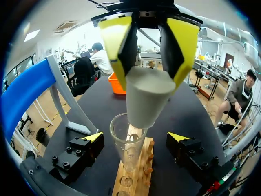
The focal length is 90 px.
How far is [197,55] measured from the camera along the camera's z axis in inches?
141.56

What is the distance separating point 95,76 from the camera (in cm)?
111.6

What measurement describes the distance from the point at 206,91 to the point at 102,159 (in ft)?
9.93

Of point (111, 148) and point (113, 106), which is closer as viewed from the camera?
point (111, 148)

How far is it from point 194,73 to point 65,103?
5133 millimetres

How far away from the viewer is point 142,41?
13.183 feet

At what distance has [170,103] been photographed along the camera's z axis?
15.25 inches

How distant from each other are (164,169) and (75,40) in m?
6.59

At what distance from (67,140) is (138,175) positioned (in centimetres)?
26.5

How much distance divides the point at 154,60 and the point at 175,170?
1665 mm

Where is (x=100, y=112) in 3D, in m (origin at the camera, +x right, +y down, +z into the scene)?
(-0.144, 0.044, 0.344)

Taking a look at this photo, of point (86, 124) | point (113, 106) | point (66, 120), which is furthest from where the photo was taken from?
point (113, 106)

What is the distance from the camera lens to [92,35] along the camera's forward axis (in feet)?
12.88

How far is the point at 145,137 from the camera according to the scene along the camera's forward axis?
0.26 metres

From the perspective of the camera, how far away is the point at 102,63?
1520mm

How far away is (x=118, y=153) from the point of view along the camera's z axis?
213mm

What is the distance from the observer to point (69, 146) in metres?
0.21

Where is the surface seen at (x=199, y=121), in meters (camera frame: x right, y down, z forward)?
(0.281, 0.082, 0.291)

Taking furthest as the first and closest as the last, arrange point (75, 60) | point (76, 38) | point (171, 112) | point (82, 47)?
point (76, 38)
point (82, 47)
point (75, 60)
point (171, 112)

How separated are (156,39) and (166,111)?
17.025ft

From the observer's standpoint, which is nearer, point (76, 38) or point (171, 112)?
point (171, 112)

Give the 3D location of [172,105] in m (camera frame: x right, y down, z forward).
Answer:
(0.175, 0.014, 0.378)

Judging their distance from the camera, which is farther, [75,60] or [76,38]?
[76,38]
